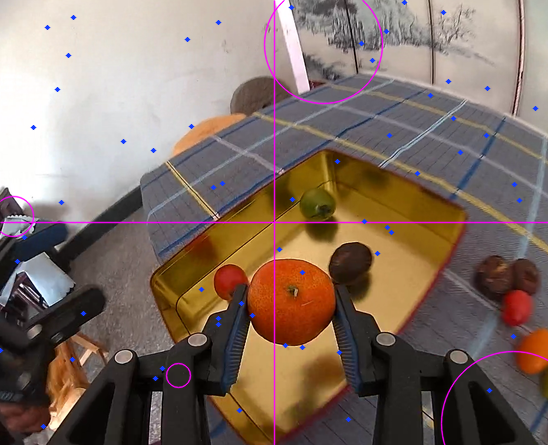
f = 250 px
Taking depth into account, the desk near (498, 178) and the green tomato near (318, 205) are two hundred fifty-six millimetres apart.
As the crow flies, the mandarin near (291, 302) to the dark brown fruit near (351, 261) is one hundred twelve millimetres.
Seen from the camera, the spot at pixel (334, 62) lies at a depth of one thousand three hundred seventeen millimetres.
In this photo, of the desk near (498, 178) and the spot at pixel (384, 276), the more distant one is the desk near (498, 178).
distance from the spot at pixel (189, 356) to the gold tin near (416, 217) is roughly two hundred thirty millimetres
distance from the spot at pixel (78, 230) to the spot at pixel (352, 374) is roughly one thousand nine hundred eighty-nine millimetres
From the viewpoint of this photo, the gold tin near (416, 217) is two hundred twenty millimetres away.
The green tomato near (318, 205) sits two hundred forty millimetres from the camera.
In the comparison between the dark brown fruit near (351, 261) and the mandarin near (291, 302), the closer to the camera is the mandarin.
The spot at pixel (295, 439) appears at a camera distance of one hundred thirty millimetres.
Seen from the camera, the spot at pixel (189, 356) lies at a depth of sixty-five millimetres.
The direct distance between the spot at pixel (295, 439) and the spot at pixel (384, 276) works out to one hundred fifty-three millimetres.
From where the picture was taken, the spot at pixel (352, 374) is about sixty-five millimetres away.
